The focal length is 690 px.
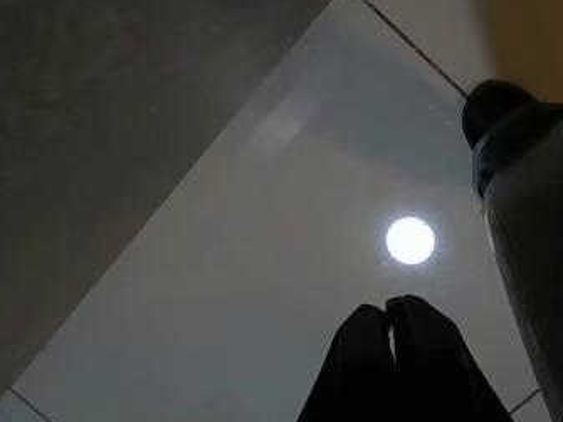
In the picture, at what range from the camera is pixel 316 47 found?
1.985 ft

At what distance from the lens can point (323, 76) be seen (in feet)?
2.009

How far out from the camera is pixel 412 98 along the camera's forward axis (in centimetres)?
60.7

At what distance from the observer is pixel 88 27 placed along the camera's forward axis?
22.9cm

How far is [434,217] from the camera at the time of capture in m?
0.638

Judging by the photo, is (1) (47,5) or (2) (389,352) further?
(1) (47,5)

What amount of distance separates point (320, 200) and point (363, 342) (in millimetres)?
564

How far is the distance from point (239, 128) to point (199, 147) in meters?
0.049

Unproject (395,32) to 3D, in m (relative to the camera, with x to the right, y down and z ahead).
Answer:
(0.100, -0.155, 0.591)

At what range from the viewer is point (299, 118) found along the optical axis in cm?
62.8

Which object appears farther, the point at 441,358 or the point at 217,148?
the point at 217,148

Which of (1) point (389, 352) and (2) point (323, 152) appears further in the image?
(2) point (323, 152)

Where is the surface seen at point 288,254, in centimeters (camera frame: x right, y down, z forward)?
(0.7, 4.3, 67.1)

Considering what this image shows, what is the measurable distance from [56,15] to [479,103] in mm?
442

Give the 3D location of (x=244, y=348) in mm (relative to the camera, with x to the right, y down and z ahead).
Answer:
(-38, 144, 712)

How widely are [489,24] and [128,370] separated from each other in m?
0.508

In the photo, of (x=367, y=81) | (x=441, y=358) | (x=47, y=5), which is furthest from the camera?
(x=367, y=81)

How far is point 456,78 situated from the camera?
0.596 metres

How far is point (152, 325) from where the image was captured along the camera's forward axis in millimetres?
720

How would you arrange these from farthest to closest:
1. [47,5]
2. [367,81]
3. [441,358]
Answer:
[367,81] → [47,5] → [441,358]

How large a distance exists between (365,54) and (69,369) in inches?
18.21

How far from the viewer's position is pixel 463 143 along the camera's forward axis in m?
0.613

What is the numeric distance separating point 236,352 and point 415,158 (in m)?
0.276
